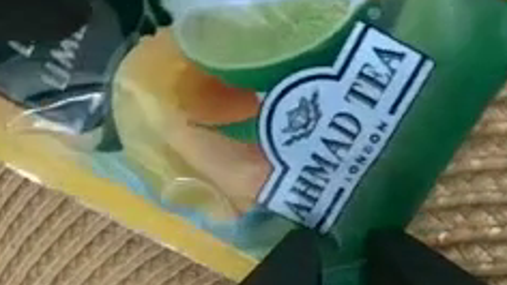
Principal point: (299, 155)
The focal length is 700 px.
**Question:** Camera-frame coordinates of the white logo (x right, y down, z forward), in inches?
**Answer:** [0.3, -0.1, 3.6]

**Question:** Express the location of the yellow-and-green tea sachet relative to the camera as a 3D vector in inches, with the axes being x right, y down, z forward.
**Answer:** [-0.2, -0.7, 3.5]

